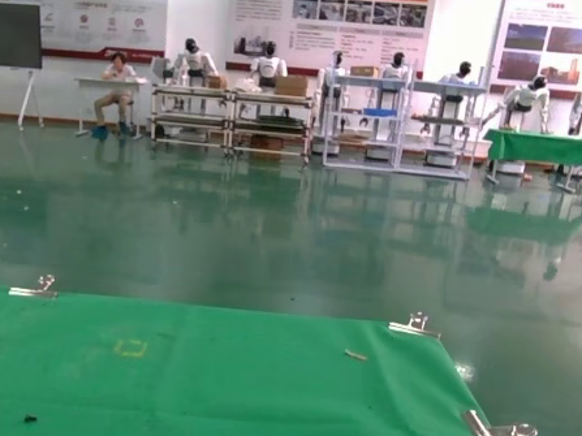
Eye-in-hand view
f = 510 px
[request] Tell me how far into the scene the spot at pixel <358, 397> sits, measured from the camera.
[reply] ~0.608 metres
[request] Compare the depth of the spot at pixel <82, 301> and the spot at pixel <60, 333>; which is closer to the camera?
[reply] The spot at pixel <60, 333>
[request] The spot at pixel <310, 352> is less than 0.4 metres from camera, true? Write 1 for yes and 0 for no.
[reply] 0
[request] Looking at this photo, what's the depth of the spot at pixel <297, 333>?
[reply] ~0.759 metres
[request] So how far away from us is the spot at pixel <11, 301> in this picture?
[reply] ~0.736 metres
